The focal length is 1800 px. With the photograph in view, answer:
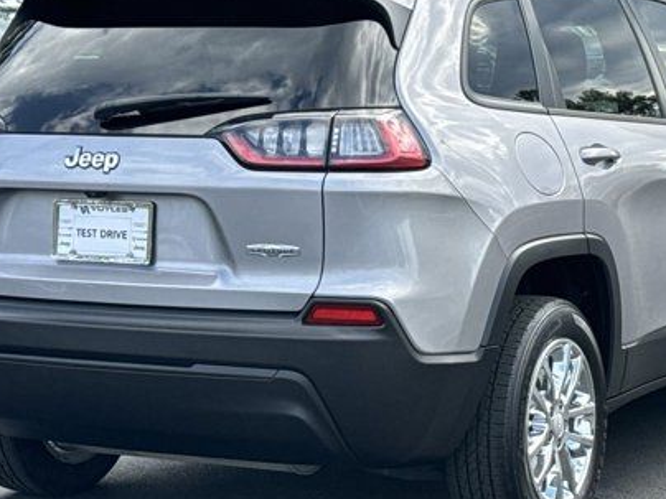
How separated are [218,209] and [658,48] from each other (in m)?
2.20

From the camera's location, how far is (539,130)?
213 inches

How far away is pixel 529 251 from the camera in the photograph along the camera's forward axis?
5169 mm

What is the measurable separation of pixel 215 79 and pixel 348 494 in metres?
1.74

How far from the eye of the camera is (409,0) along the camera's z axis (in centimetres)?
515

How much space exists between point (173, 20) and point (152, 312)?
0.88 m

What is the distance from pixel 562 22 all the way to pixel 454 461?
1598mm

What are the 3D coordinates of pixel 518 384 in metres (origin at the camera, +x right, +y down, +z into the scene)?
(0.53, 0.38, 5.10)

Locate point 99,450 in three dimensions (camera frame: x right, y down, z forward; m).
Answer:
(-0.67, 0.58, 5.20)

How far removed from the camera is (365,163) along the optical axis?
479 cm

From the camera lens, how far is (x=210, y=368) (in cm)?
476

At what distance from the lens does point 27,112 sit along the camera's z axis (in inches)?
204

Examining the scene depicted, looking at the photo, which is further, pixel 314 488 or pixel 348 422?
pixel 314 488

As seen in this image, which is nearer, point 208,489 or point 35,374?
point 35,374

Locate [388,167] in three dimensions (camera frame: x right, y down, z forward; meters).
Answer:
(0.15, -0.22, 4.81)

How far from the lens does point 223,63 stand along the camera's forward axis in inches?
197

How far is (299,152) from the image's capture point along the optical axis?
4.80 meters

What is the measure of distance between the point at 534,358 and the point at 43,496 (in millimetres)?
1907

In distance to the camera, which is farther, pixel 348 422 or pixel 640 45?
pixel 640 45

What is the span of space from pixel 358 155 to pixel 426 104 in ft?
0.98

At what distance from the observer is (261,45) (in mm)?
4994
